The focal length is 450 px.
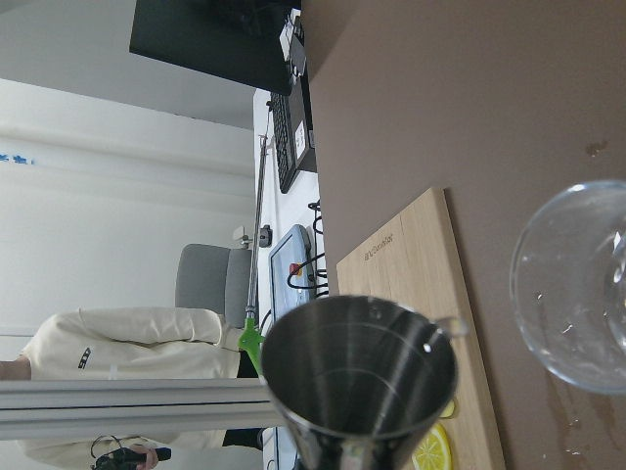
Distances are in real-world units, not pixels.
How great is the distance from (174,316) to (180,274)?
0.903m

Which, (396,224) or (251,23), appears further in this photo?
(251,23)

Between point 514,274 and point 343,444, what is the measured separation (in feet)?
0.283

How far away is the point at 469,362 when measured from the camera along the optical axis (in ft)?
1.383

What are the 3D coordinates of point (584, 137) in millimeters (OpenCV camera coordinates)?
(212, -78, 356)

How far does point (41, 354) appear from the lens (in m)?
1.331

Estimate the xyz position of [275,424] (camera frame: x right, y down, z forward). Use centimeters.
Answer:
(-5.1, 24.8, 60.5)

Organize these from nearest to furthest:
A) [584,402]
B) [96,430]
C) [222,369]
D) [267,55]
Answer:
1. [584,402]
2. [96,430]
3. [267,55]
4. [222,369]

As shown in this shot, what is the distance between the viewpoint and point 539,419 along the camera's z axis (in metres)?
0.367

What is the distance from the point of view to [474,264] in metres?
0.451

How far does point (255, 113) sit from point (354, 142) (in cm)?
108.8

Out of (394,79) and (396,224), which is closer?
(396,224)

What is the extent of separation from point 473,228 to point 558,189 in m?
0.099

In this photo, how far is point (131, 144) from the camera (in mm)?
2456

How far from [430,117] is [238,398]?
0.429 m

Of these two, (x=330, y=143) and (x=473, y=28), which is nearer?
(x=473, y=28)

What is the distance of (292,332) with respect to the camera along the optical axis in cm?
22.1

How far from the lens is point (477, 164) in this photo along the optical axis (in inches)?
18.17

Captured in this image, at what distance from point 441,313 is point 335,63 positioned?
1.752ft

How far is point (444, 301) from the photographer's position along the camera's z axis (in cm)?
46.2

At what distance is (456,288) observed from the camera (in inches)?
17.79

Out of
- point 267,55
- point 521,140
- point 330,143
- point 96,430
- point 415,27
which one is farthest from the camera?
point 267,55

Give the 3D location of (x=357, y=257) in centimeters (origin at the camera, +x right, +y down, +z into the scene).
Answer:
(6.2, 2.7, 63.7)
